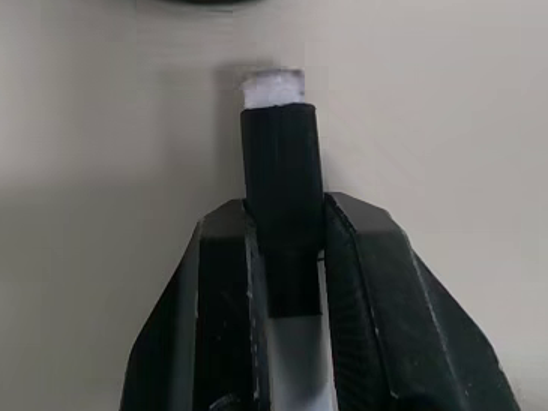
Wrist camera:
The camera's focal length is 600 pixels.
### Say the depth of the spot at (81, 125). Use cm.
10.6 cm

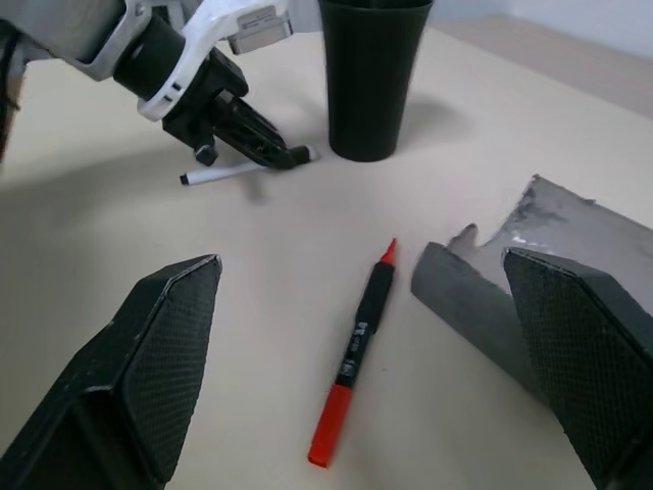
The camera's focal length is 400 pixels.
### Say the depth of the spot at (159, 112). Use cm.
24.8 cm

